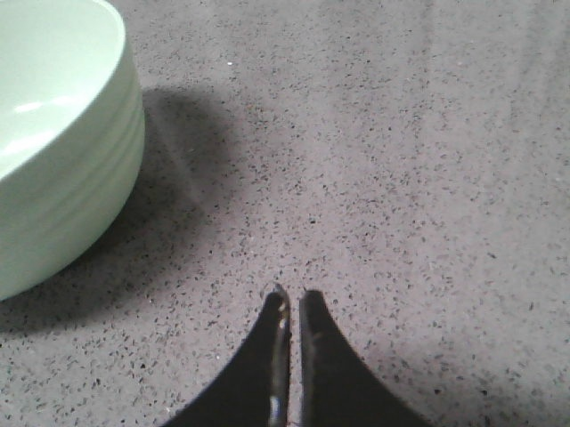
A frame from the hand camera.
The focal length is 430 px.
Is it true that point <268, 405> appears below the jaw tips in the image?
yes
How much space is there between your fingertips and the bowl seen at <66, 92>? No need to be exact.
25 cm
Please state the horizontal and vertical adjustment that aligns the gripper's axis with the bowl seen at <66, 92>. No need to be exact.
left 14 cm, up 4 cm
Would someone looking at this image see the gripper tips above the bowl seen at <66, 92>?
no
